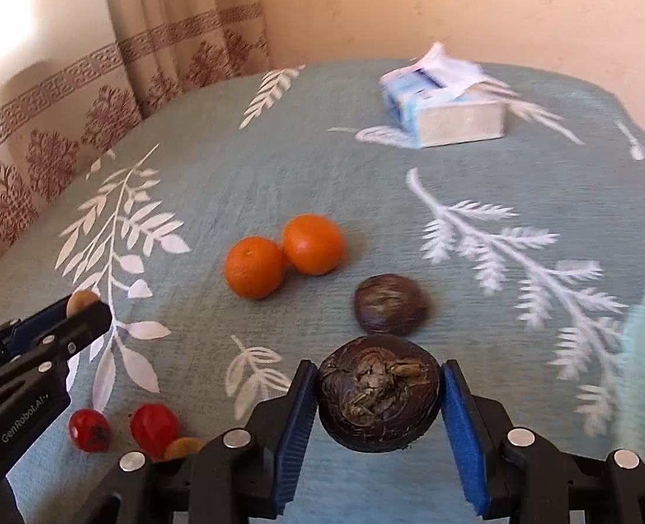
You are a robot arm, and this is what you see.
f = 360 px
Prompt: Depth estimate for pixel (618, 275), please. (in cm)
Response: Around 17.8 cm

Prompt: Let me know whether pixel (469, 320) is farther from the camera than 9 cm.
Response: Yes

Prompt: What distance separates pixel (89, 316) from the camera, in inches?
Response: Around 6.4 in

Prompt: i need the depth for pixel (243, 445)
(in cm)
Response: Around 7.4 cm

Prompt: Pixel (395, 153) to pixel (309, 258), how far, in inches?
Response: Around 6.2 in

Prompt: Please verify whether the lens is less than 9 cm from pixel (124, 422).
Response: No

